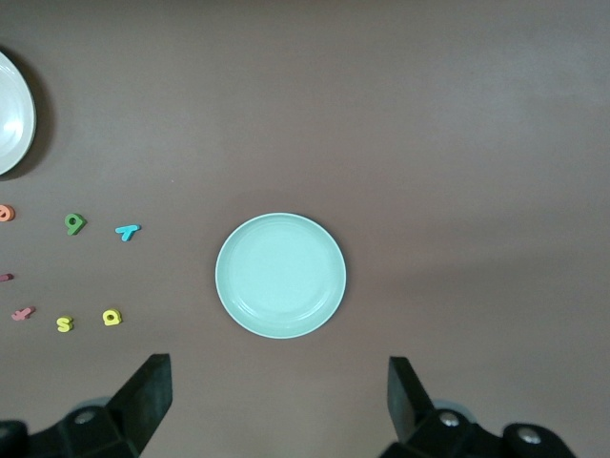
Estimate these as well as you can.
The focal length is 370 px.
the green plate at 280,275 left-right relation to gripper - Left.
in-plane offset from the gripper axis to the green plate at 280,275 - 27 millimeters to the left, 59 millimeters down.
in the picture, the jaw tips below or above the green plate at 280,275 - Below.
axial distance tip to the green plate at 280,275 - 414 millimeters.
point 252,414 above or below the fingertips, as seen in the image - Below.
